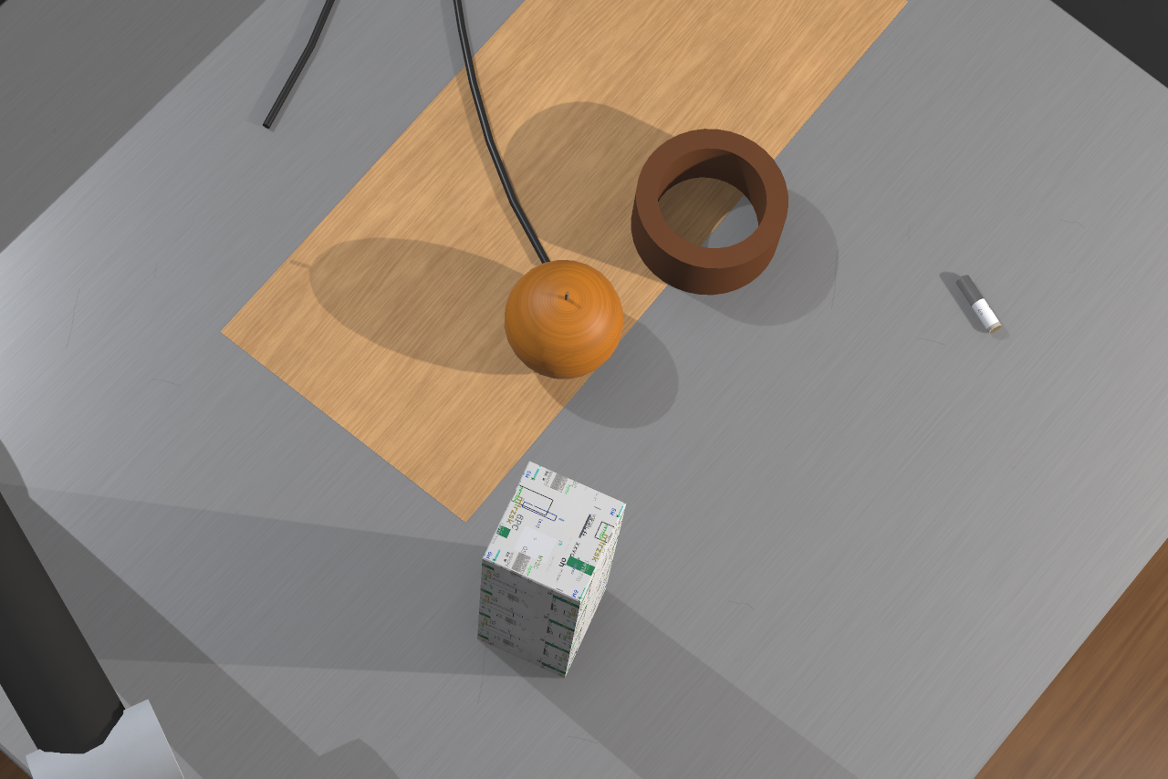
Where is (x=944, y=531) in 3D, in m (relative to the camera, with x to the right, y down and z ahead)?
(0.247, 0.097, 1.688)

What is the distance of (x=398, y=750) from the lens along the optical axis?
1.615 metres

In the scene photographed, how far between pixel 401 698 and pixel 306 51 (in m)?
0.480

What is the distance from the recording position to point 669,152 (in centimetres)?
172.2

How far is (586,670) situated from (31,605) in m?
0.540

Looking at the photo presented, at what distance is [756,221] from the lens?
1761 millimetres

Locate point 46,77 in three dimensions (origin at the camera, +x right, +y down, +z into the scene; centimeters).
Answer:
(-38.6, -22.3, 176.8)

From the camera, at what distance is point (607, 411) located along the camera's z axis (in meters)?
1.705

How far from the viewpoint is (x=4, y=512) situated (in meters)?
1.191

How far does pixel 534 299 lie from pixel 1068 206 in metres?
0.409

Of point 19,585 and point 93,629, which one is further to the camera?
point 93,629

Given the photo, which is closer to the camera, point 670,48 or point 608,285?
point 608,285

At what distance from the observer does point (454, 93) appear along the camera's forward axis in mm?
1782

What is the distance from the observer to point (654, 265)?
1.729m

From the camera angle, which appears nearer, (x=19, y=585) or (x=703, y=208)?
(x=19, y=585)

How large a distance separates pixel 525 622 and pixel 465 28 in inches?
18.86

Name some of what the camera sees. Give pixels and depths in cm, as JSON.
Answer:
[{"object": "battery", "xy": [978, 304], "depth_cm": 173.7}]

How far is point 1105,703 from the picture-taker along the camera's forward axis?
92.70 inches
